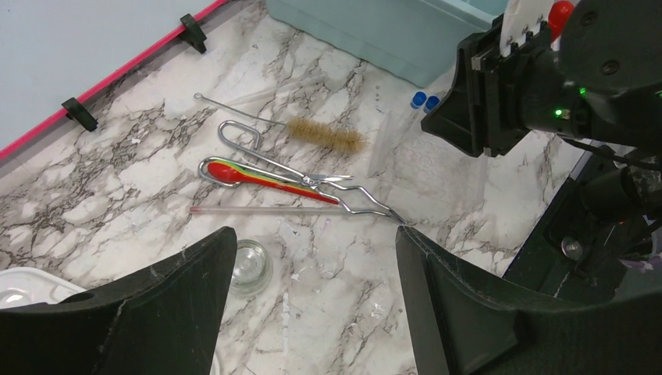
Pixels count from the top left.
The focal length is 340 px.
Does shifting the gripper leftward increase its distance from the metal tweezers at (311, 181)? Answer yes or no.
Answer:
No
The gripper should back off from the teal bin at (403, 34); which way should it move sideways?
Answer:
Left
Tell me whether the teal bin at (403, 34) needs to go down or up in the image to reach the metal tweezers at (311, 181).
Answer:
Down
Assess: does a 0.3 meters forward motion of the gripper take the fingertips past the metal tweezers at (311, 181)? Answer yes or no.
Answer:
Yes
